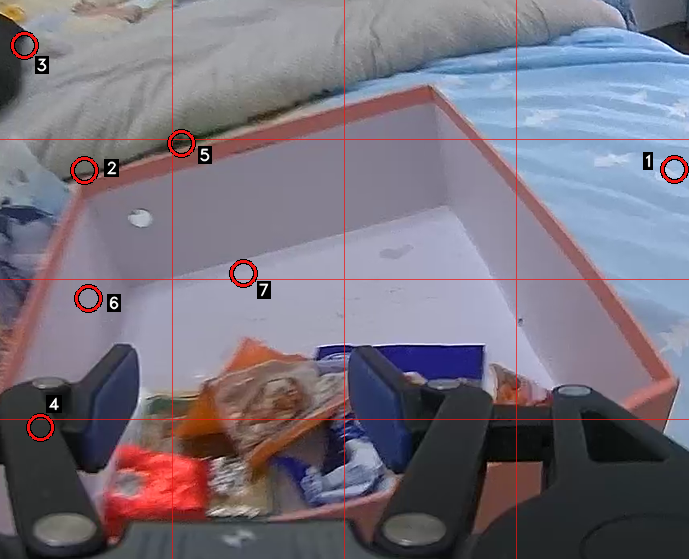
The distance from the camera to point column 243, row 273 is 505 millimeters.
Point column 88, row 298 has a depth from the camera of 415 millimeters.
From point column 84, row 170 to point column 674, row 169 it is 684 millimeters.
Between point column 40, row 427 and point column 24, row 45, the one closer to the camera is point column 40, row 427.
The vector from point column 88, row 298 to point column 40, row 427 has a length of 368 millimeters.
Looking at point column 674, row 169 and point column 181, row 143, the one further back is point column 181, row 143.
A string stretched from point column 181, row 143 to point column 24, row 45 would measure 361 millimeters.
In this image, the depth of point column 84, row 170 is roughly 707 millimeters.
